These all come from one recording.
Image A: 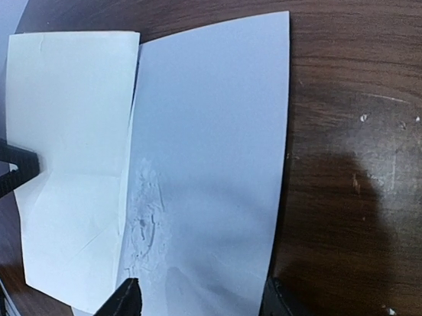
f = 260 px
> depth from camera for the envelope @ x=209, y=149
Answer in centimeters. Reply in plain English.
The camera is 11.8 centimeters from the envelope @ x=209, y=149.
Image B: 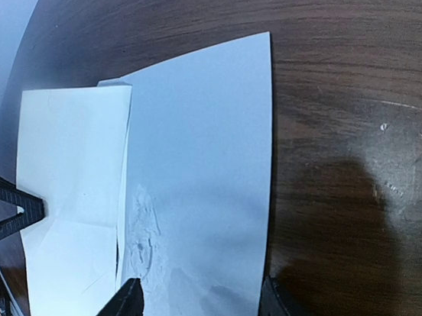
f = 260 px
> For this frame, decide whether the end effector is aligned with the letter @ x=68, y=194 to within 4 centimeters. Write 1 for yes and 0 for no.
0
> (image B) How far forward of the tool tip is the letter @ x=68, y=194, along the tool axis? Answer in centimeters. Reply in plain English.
The letter @ x=68, y=194 is 7.5 centimeters ahead.
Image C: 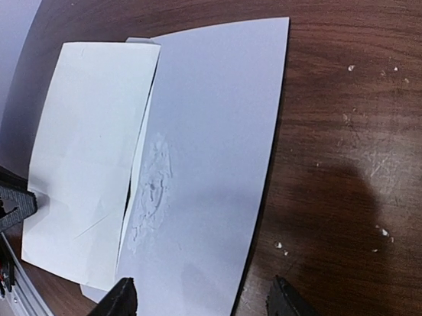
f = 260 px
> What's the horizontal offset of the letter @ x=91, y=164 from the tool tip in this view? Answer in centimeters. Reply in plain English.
7.8 centimeters to the left, more or less.
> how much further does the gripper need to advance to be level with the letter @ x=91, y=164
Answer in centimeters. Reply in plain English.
9.5 centimeters from the fingertips.
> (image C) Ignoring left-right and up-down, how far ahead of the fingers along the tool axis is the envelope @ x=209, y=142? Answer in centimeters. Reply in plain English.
The envelope @ x=209, y=142: 7.1 centimeters.
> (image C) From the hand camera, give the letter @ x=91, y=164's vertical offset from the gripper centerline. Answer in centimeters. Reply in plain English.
The letter @ x=91, y=164 is 1.0 centimeters up.
